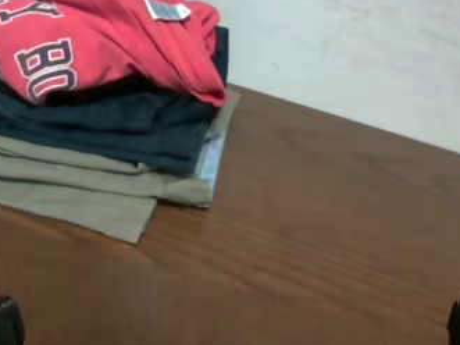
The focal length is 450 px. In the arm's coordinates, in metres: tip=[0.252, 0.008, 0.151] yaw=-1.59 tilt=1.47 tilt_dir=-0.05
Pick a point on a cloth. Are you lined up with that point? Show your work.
Cloth: pixel (42, 2)
Spot straight below the gripper: below the picture
Gap right in the picture ≈ -0.144 m
Gap up in the picture ≈ 0.294 m
Picture right, in the arm's axes = (cos(yaw), sin(yaw)) = (cos(-1.59), sin(-1.59)) = (-0.019, -1.000)
Picture up, in the arm's axes = (-sin(yaw), cos(yaw)) = (1.000, -0.019)
Move = gap right · picture right + gap up · picture up = -0.144 · (-0.019, -1.000) + 0.294 · (1.000, -0.019) = (0.297, 0.138) m
Target = tip + move = (0.252, 0.008) + (0.297, 0.138) = (0.549, 0.146) m
Distance to move = √(0.297² + 0.138²) = 0.327 m
Lined up (within 0.02 m)? 0.327 ≥ 0.02, so no
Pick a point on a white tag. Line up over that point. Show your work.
White tag: pixel (166, 11)
Spot straight below the gripper: below the picture
Gap right in the picture ≈ -0.053 m
Gap up in the picture ≈ 0.324 m
Picture right, in the arm's axes = (cos(yaw), sin(yaw)) = (cos(-1.59), sin(-1.59)) = (-0.019, -1.000)
Picture up, in the arm's axes = (-sin(yaw), cos(yaw)) = (1.000, -0.019)
Move = gap right · picture right + gap up · picture up = -0.053 · (-0.019, -1.000) + 0.324 · (1.000, -0.019) = (0.325, 0.047) m
Target = tip + move = (0.252, 0.008) + (0.325, 0.047) = (0.577, 0.055) m
Distance to move = √(0.325² + 0.047²) = 0.328 m
Lined up before the move (within 0.02 m)? 0.328 ≥ 0.02, so no
